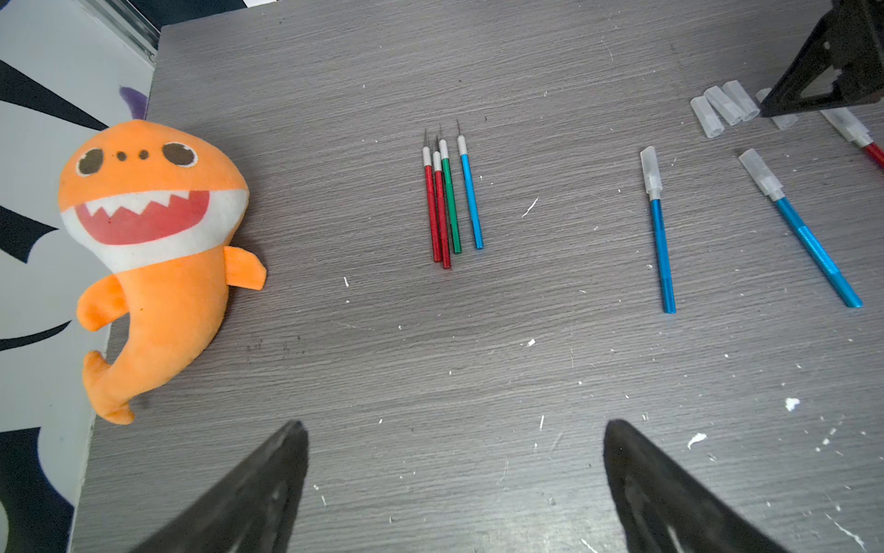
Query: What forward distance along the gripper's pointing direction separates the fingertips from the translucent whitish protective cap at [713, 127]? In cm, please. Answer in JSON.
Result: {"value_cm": 24.9}
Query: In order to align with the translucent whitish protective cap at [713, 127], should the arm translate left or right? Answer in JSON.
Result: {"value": "right"}
